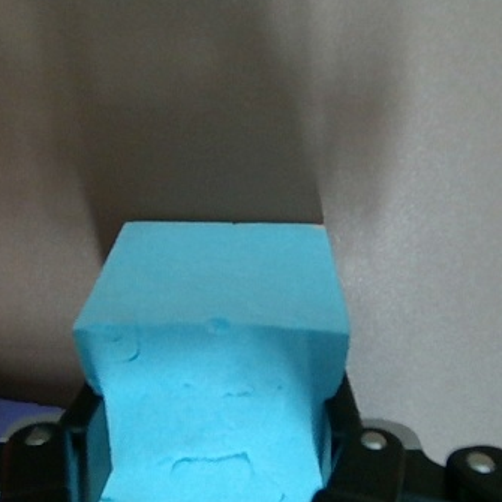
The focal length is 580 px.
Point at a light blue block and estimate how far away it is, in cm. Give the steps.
Location: (212, 330)
Edges: (85, 373), (343, 377)
Size in the image = √((343 - 85)² + (377 - 373)²) = 258 px
True size ≈ 5.9 cm
Distance from the camera = focal length · true size / size in the image = 580 · 5.9 / 258 = 13.3 cm
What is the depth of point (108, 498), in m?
0.142
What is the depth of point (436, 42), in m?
0.159
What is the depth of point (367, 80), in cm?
16.3
